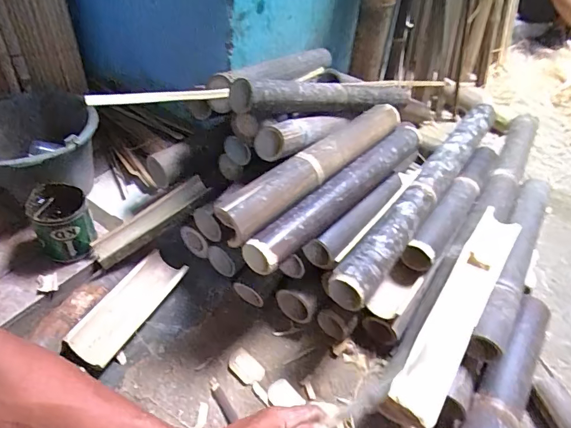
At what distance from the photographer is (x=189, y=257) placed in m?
0.802

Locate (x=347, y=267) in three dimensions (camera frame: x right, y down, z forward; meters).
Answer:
(0.092, 0.080, 0.601)

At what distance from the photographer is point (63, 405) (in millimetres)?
330

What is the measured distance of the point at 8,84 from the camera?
2.700 feet

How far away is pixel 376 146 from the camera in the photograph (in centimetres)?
76.8

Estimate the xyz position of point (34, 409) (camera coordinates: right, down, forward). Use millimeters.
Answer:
(-213, 165, 318)

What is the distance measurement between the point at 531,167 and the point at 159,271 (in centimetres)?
103.1

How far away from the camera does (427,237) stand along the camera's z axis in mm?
755

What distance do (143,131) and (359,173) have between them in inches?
21.78

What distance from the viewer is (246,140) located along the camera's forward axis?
29.02 inches

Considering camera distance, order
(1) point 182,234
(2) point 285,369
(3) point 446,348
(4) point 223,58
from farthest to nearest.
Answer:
(4) point 223,58 > (1) point 182,234 > (2) point 285,369 > (3) point 446,348

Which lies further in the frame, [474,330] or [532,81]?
[532,81]

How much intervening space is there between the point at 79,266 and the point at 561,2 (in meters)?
2.110

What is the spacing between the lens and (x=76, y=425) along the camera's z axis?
1.082 ft

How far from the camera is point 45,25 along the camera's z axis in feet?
2.798

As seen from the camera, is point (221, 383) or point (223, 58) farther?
point (223, 58)

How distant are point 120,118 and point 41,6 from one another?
278 mm

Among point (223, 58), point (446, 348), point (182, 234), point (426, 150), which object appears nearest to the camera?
point (446, 348)

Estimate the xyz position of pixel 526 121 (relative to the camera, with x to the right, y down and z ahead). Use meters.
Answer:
(0.615, -0.237, 1.057)

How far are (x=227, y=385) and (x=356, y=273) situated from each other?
11.24 inches

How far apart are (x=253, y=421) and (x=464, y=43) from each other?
1476 mm

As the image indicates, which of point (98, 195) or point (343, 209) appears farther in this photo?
point (98, 195)

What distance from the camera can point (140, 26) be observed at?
0.823m
